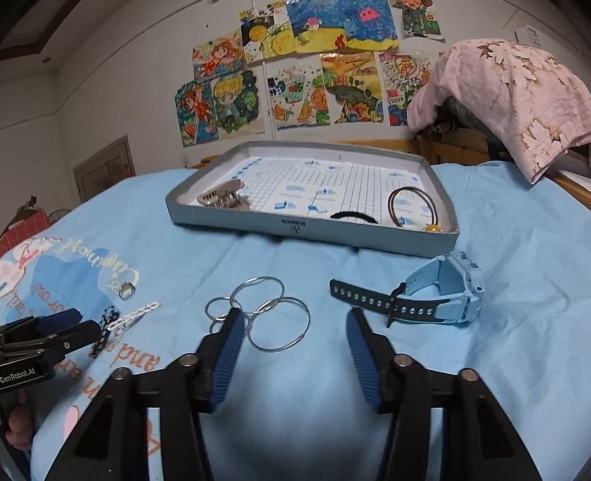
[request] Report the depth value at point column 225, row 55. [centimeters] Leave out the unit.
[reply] 94.5
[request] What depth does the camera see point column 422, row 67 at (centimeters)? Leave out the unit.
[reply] 80.8
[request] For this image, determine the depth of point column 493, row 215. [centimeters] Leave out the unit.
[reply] 20.9
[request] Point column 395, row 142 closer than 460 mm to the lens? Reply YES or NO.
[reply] NO
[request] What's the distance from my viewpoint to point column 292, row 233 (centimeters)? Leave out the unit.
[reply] 24.7
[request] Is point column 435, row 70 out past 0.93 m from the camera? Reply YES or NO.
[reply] NO
